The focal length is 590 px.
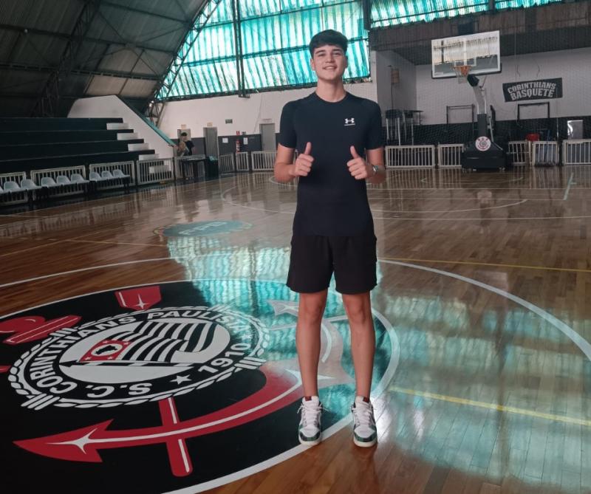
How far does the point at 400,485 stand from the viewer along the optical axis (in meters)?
2.47

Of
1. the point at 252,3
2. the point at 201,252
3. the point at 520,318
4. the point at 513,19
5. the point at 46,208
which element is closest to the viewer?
the point at 520,318

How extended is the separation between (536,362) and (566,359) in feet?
0.67

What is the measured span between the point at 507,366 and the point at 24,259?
262 inches

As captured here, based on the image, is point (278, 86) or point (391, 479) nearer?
point (391, 479)

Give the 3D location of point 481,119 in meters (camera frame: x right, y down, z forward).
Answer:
(5.81, -3.99, 18.53)

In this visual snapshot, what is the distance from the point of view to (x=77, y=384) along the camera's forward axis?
12.1 ft

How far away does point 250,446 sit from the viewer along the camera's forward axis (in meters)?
2.84

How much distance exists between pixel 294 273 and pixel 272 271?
3810 mm

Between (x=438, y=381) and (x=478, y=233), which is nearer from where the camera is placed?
(x=438, y=381)

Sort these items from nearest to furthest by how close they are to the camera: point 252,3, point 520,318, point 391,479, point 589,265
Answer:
point 391,479 < point 520,318 < point 589,265 < point 252,3

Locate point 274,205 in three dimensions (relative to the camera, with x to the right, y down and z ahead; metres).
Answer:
(-0.45, -0.87, 12.53)

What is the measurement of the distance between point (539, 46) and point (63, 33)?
18.4 metres

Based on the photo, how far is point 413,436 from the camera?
9.41 feet

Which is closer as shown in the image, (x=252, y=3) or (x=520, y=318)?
(x=520, y=318)

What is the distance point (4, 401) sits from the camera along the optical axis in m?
3.48

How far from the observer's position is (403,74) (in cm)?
2612

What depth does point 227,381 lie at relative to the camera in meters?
3.62

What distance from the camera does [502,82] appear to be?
2597 cm

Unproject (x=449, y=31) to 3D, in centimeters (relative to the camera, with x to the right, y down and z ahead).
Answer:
(550, -770, 2117)

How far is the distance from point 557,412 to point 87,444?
2.39 meters

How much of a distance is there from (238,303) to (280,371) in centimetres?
166

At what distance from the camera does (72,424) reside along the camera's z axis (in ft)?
10.3
